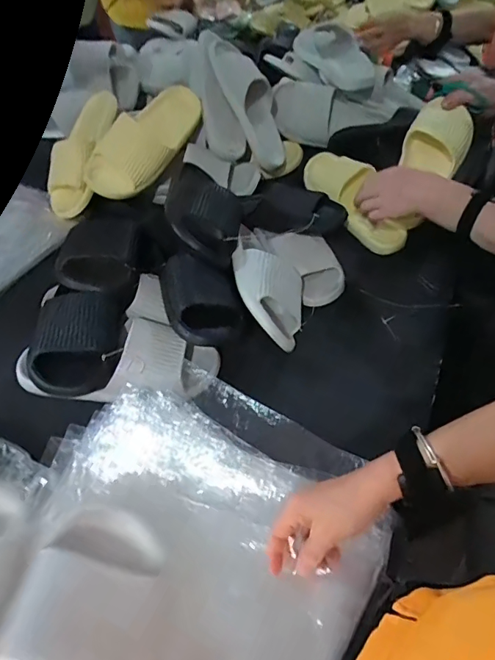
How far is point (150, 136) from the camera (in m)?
0.843
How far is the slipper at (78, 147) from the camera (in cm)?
88.5
